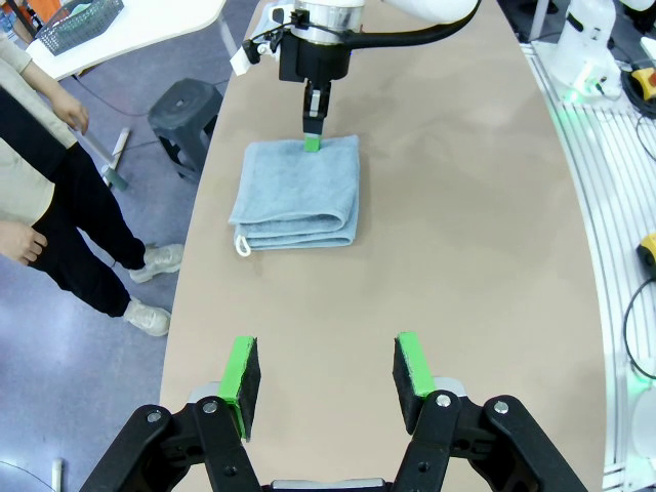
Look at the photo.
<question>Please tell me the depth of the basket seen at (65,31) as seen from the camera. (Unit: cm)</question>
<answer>87.5 centimetres</answer>
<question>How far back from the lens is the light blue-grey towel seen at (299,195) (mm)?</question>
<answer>528 millimetres</answer>
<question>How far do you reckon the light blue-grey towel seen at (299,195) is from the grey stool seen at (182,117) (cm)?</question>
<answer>103.8 centimetres</answer>
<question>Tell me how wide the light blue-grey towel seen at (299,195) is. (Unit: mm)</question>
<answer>177 millimetres</answer>
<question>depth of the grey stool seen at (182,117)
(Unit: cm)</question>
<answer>130.7 centimetres</answer>
